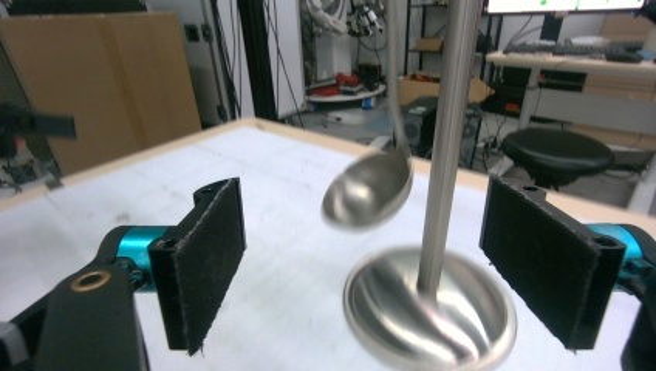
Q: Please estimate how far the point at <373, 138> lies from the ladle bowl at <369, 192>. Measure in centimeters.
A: 235.9
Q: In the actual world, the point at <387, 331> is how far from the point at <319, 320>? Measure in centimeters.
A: 5.8
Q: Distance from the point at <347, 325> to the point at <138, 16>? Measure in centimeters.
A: 201.3
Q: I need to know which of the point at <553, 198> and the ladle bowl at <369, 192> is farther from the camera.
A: point at <553, 198>
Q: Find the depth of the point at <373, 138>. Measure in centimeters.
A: 253.9
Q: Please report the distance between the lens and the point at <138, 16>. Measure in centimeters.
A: 172.4
